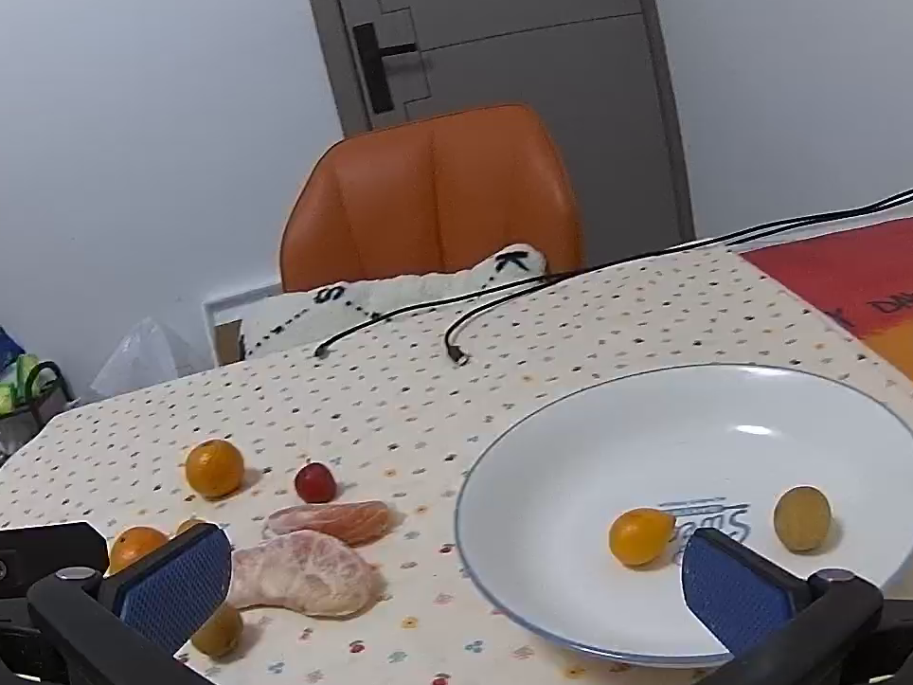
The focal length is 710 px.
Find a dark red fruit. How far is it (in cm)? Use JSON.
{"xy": [314, 481], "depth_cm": 40.5}
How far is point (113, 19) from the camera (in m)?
1.572
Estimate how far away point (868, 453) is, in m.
0.282
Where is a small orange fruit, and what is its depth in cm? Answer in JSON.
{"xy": [214, 469], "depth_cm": 43.0}
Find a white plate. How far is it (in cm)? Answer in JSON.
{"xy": [708, 443], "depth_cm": 35.0}
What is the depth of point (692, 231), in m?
1.928
